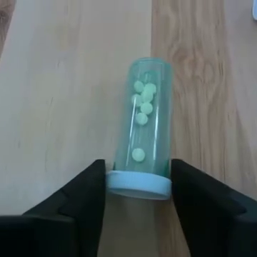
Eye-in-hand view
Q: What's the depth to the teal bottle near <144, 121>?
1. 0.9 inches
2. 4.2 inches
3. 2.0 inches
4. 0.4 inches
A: 2
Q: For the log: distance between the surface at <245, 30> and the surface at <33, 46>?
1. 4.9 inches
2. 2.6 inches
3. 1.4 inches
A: 1
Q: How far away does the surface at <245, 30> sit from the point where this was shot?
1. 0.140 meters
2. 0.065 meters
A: 1
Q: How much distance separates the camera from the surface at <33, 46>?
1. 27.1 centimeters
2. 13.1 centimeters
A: 2
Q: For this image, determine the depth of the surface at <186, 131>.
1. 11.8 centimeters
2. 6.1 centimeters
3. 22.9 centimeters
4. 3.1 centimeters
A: 1
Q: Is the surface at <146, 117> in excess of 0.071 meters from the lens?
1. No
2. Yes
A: 2
